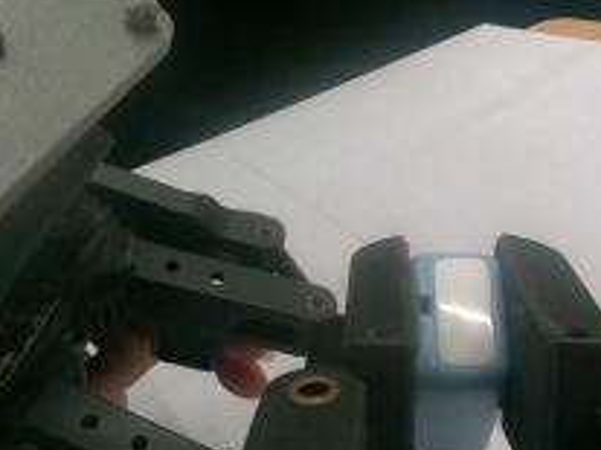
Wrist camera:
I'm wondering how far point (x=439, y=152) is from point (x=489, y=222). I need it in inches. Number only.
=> 3.7
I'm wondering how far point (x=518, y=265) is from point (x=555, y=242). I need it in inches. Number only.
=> 8.6
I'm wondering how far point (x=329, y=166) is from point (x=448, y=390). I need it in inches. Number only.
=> 13.4
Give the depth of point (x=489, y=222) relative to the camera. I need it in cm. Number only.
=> 31.7
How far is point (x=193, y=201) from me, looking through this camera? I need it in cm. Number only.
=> 15.3
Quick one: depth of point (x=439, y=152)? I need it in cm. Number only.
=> 39.8
